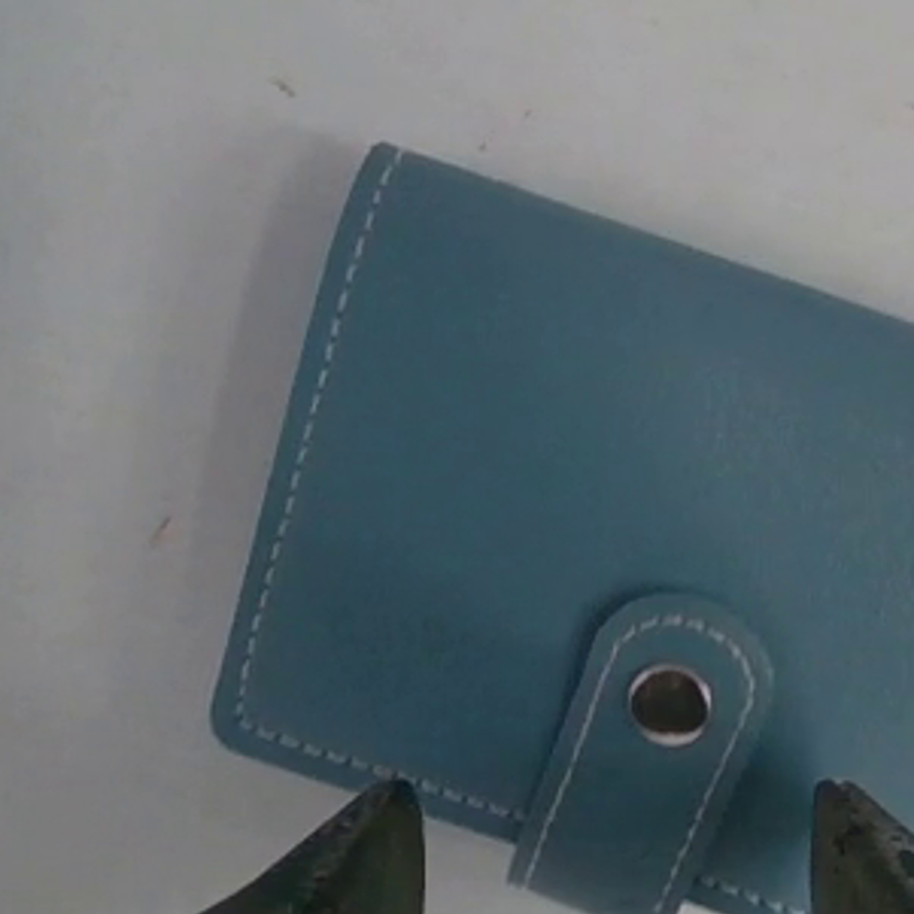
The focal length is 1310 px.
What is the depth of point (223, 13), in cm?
15.8
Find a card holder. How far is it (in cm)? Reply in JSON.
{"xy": [712, 548], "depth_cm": 14.9}
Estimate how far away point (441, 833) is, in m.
0.181
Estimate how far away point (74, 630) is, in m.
0.178
